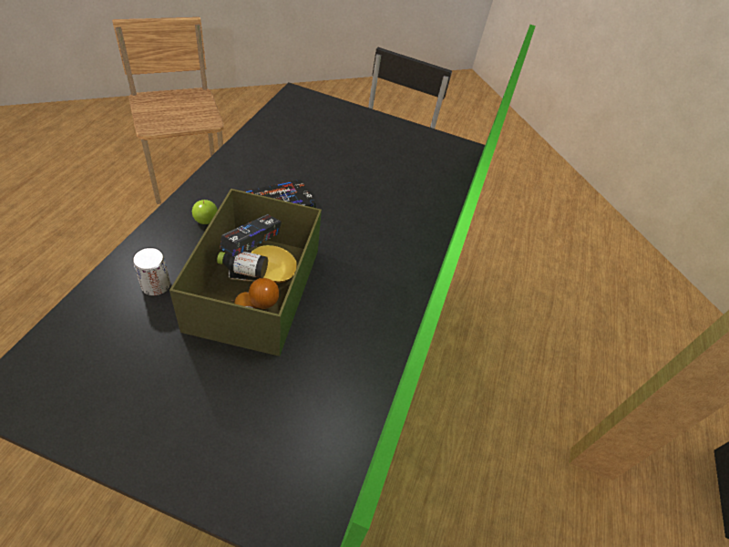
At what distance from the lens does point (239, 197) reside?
4.551ft

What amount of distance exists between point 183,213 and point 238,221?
19.9 cm

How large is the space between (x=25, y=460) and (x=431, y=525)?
5.086 ft

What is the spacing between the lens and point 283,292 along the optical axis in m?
1.373

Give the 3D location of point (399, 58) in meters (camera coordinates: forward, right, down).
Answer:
(2.596, 0.184, -1.128)

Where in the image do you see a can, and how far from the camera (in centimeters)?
(151, 272), 124.1 centimeters

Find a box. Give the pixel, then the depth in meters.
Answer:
(250, 235), 1.237 meters

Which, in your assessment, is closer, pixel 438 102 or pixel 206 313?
pixel 206 313

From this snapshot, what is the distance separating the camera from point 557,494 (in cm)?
203.7

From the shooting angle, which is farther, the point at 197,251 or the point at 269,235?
the point at 269,235

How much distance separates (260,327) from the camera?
116.4cm

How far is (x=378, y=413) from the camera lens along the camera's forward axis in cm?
117.7

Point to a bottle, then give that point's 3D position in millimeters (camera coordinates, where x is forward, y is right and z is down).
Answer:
(245, 263), at (1220, -294, -24)

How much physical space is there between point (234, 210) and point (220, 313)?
1.284ft

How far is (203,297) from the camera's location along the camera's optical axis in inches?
44.18

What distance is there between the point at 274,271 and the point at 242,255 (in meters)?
0.143

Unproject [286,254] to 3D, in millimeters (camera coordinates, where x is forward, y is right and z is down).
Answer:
(1373, -217, -52)

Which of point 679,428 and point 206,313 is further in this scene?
point 679,428

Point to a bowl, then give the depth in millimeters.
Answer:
[277, 263], 1375 millimeters

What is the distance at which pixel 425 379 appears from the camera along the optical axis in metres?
2.309

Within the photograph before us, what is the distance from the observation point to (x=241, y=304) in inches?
49.67
